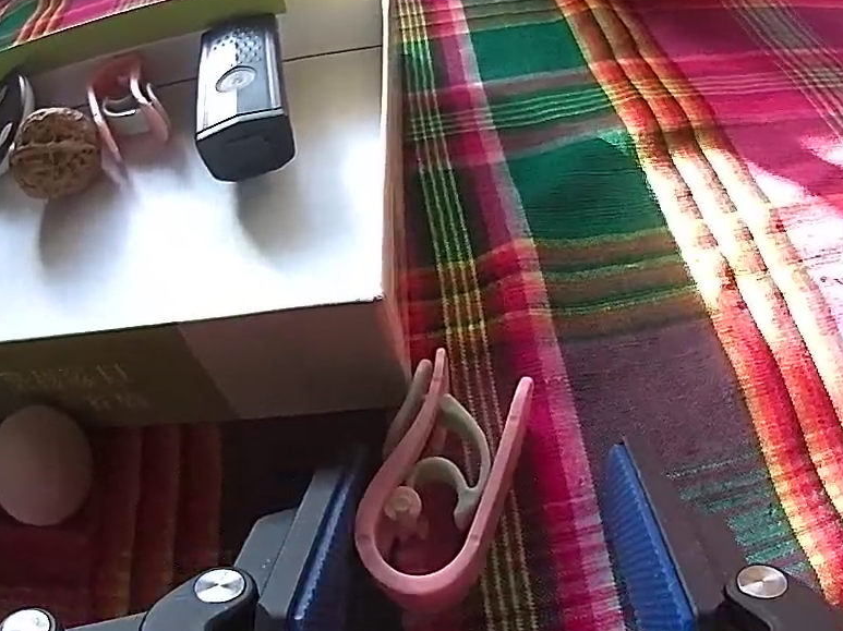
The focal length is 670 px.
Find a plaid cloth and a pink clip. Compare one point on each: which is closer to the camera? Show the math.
Plaid cloth: at (768, 218), depth ≈ 16.7 cm
Pink clip: at (422, 553), depth ≈ 11.7 cm
Depths: 11.7 < 16.7
Closer to the camera: pink clip
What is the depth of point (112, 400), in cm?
12.3
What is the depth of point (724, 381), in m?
0.14
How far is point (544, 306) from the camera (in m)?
0.15
